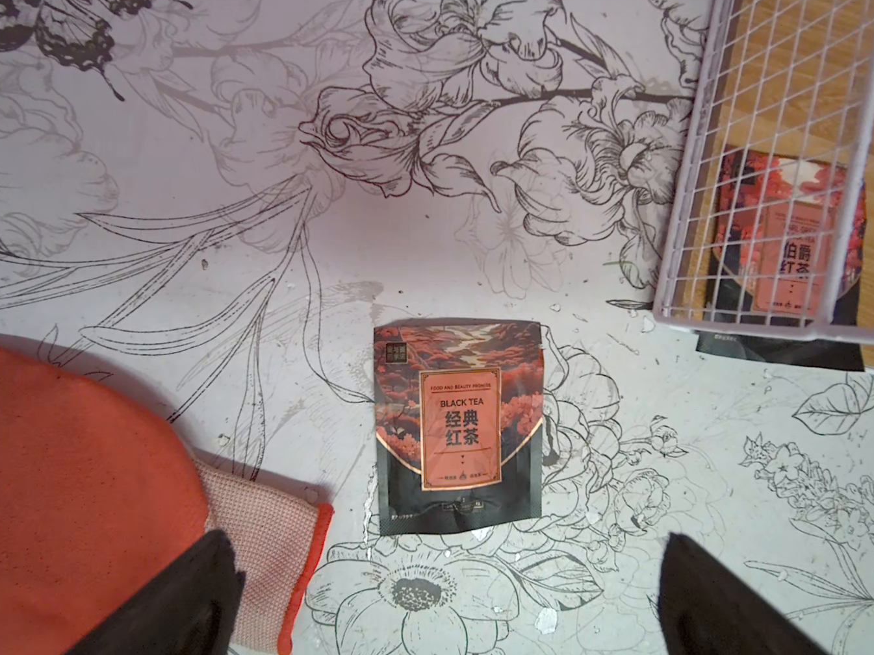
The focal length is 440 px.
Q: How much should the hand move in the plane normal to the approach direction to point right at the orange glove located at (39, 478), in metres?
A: left 0.158, down 0.042
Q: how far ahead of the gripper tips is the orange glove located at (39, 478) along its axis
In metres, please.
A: 0.060
